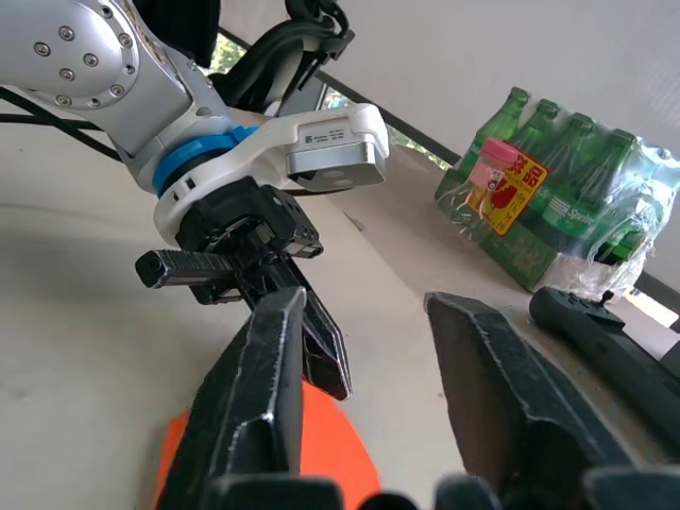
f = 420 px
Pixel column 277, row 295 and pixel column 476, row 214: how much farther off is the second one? 41.2cm
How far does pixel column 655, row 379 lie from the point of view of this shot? 31.2cm
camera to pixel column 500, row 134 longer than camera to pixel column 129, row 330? Yes
